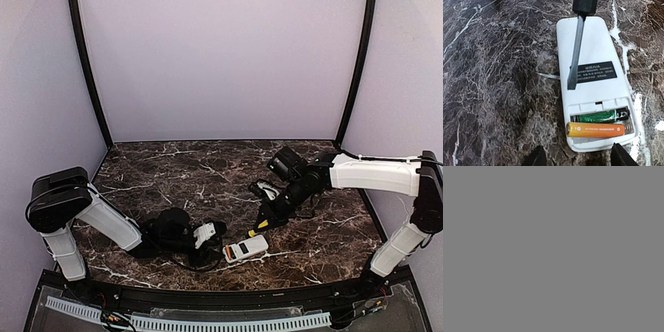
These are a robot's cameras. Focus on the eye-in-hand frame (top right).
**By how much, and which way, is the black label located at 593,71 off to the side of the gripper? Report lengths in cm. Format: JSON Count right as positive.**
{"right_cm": 1.2}

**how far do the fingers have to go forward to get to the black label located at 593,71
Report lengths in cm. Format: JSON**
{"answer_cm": 5.1}

